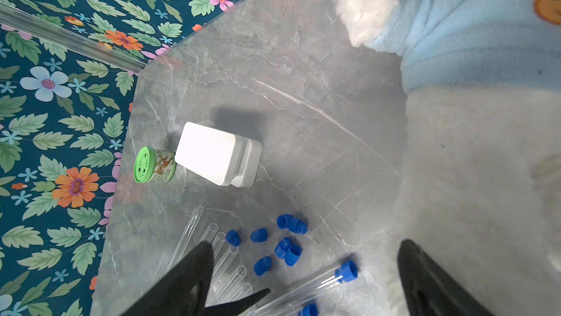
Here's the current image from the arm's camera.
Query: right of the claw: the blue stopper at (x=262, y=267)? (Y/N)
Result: N
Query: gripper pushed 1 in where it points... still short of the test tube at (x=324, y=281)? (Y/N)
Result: Y
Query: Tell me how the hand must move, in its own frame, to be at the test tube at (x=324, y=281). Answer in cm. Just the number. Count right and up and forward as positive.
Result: 2.6, -14.9, 7.5
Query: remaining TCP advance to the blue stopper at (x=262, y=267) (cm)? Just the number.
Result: 10.3
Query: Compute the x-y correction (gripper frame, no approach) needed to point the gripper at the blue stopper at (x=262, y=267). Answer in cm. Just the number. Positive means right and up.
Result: -4.9, -17.0
